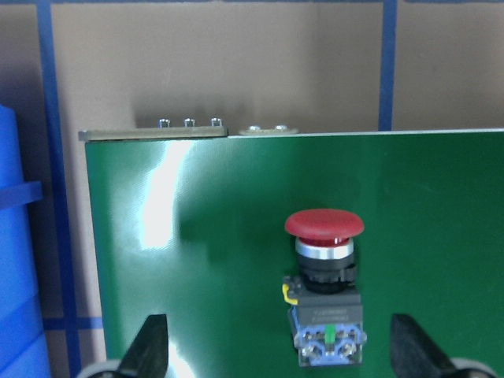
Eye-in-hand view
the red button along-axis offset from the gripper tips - 3 cm
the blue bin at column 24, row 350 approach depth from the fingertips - 9 cm
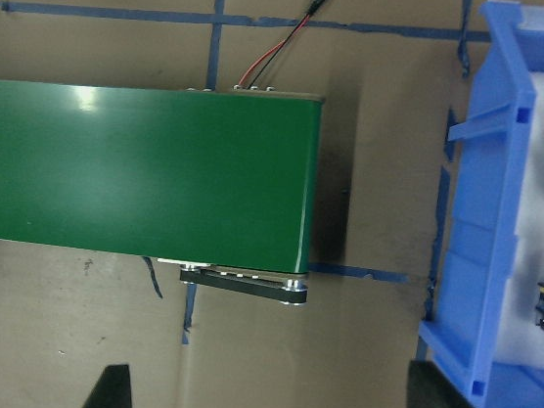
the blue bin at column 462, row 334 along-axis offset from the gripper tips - 20 cm
